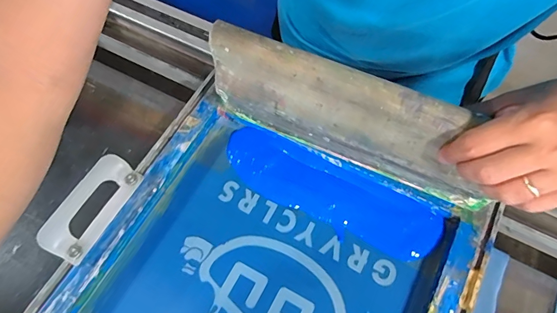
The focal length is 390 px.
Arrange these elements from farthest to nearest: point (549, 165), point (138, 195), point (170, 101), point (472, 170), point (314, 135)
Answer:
point (170, 101), point (138, 195), point (314, 135), point (472, 170), point (549, 165)

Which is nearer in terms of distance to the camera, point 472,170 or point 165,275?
point 472,170

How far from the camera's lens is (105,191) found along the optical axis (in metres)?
0.444

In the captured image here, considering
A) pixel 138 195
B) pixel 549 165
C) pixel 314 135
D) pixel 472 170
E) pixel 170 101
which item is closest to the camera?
pixel 549 165

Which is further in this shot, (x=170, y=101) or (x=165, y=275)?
(x=170, y=101)

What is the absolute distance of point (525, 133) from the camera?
0.888 ft

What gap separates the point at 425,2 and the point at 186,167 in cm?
32.7

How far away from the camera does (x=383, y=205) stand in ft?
1.509

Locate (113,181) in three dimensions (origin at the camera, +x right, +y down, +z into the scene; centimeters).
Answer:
(-19.0, 2.8, 45.0)

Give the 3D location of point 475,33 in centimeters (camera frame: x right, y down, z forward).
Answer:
(18.9, -11.8, 37.7)

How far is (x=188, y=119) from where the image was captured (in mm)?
504

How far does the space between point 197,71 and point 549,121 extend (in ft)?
1.523

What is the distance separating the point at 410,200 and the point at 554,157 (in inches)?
7.92

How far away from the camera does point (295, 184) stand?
479 millimetres

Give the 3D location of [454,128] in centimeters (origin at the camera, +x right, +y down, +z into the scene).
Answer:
(13.8, -2.2, 30.8)

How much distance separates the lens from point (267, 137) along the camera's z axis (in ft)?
1.648

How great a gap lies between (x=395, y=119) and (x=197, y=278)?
274 mm

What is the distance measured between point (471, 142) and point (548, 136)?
0.048 metres

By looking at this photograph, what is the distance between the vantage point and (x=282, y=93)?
0.367 meters

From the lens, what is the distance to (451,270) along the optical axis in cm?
41.2

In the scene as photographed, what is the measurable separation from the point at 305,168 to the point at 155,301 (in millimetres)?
228

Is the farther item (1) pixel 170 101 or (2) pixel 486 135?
(1) pixel 170 101

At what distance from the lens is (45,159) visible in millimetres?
293
